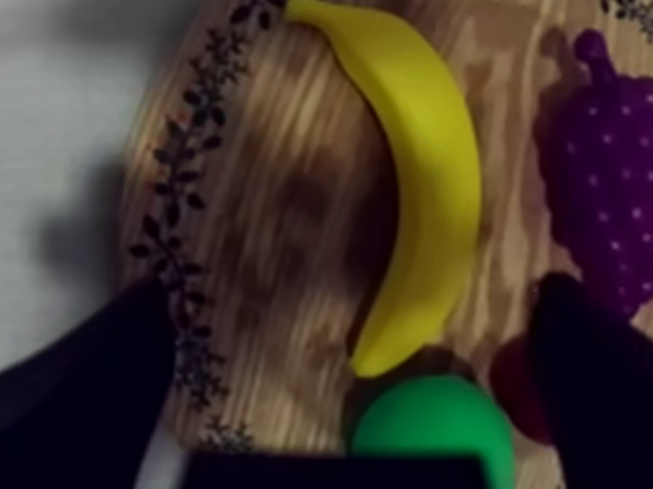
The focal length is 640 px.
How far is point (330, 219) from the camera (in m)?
0.251
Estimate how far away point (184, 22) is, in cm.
23.3
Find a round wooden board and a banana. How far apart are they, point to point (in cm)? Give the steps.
Round wooden board: at (261, 201), depth: about 24.0 cm
Banana: at (391, 63), depth: about 22.8 cm
Difference in the image plane: about 7.0 cm
Depth difference = 24.0 - 22.8 = 1.2 cm
Straight-line distance = sqrt(difference in the image plane^2 + depth difference^2) = sqrt(7.0^2 + 1.2^2) = 7.1 cm
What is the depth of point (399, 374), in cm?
26.0
